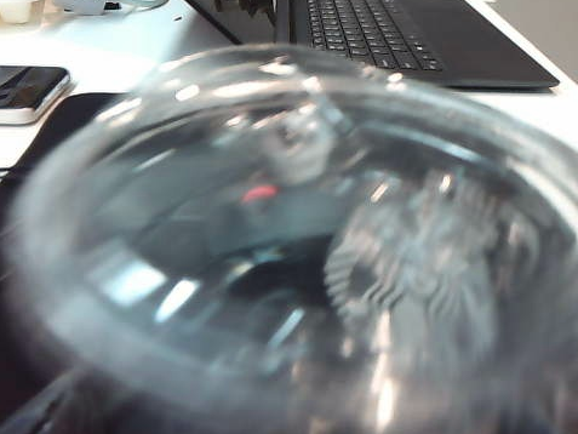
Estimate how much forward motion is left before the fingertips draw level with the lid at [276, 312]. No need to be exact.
9 centimeters.
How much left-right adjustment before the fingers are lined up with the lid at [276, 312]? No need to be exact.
Left by 2 centimeters.
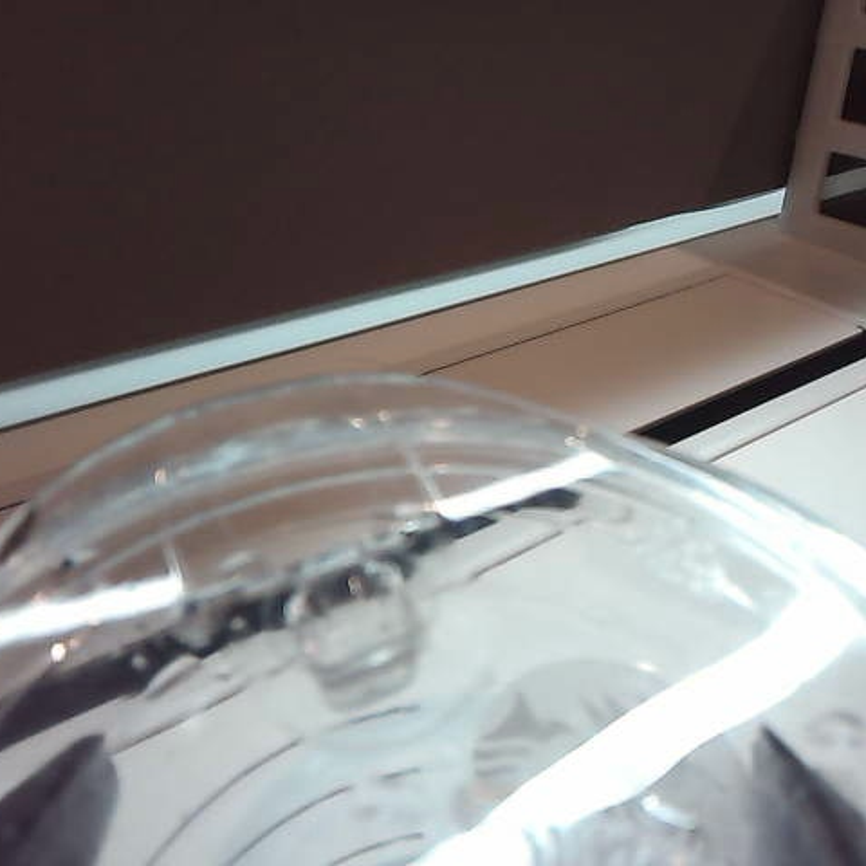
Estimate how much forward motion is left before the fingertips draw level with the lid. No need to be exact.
10 centimeters.
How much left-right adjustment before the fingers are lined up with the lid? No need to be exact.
Left by 3 centimeters.
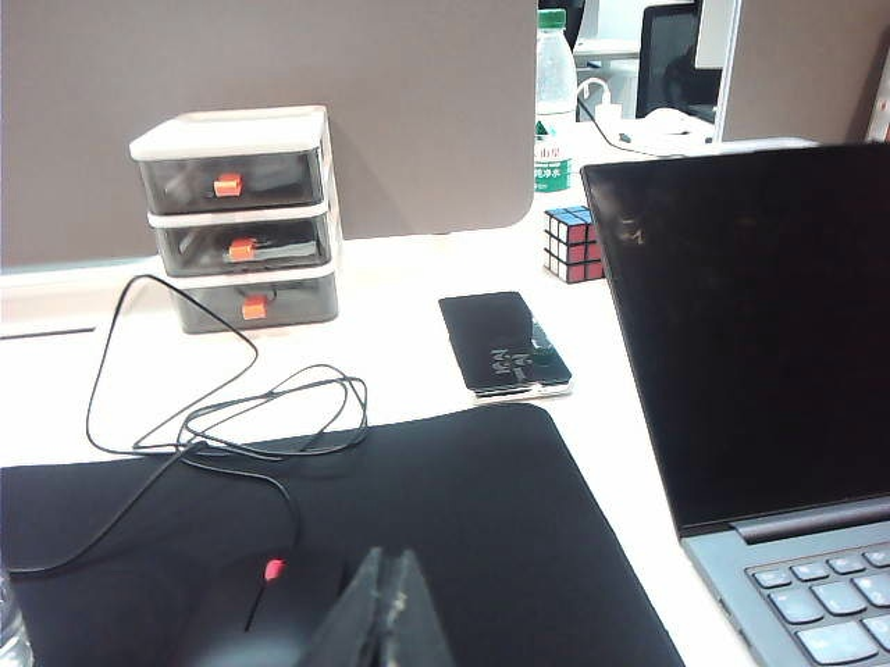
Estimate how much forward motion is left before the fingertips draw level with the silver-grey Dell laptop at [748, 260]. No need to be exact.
25 centimeters.
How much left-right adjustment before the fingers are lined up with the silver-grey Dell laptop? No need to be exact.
Right by 16 centimeters.
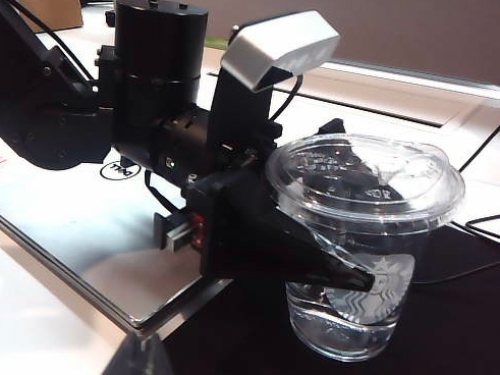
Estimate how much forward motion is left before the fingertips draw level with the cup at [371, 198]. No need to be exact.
11 centimeters.
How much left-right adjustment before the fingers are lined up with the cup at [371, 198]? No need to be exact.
Right by 9 centimeters.
